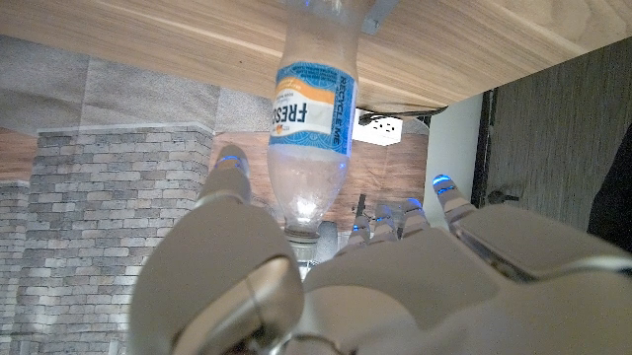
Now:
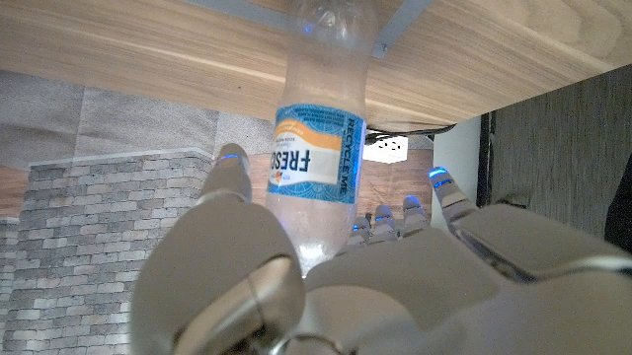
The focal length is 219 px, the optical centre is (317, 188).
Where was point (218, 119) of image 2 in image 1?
[220, 96]
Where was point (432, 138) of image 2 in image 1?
[427, 123]
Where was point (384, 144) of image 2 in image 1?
[379, 125]
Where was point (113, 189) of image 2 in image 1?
[117, 159]
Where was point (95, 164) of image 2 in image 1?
[100, 133]
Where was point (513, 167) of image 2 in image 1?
[509, 159]
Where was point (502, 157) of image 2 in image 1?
[498, 149]
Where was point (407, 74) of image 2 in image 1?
[399, 52]
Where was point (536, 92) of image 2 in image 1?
[519, 74]
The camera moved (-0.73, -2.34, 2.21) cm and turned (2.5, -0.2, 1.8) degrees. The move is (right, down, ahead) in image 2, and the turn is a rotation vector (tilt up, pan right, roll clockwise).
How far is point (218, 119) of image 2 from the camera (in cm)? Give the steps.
Same point in image 1: (220, 96)
Lens distortion: small, but non-square pixels can throw off triangulation
Depth by eye ≈ 46.3 cm
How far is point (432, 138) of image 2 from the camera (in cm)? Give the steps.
Same point in image 1: (427, 123)
Lens distortion: small
Without the rotation = (427, 123) rotated by (-2.5, 0.2, -1.8) degrees = (425, 130)
Shift in y = 130 - 138 = -8 px, too small to triangulate
Depth by eye ≈ 63.5 cm
